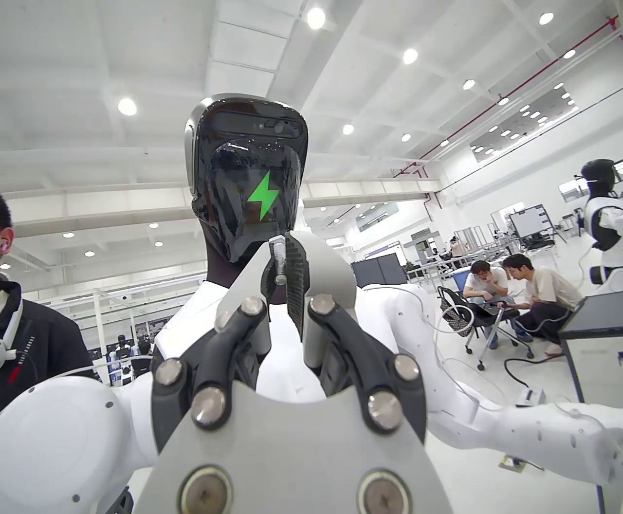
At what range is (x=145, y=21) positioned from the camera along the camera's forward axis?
2.572 m

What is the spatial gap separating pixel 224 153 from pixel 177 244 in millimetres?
6941

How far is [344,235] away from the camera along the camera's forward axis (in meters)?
7.580

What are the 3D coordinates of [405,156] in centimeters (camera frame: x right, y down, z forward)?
(312.8, -273.2, 691.7)

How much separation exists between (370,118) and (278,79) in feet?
7.124

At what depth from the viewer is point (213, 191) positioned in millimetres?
296

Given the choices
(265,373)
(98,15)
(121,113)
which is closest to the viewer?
(265,373)

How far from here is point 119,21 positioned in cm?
248.4

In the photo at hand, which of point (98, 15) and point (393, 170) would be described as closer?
point (98, 15)

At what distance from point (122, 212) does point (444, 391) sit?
5403 millimetres

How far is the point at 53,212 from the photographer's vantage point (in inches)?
153.53

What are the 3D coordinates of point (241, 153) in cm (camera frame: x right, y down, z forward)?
(-7.2, -11.5, 28.4)

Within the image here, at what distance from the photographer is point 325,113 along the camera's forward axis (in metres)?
4.533

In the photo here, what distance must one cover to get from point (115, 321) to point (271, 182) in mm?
6846

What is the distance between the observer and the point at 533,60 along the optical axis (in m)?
4.260

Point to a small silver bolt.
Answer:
(278, 263)

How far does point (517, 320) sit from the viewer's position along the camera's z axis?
2217 mm

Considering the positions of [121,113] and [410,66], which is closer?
[121,113]
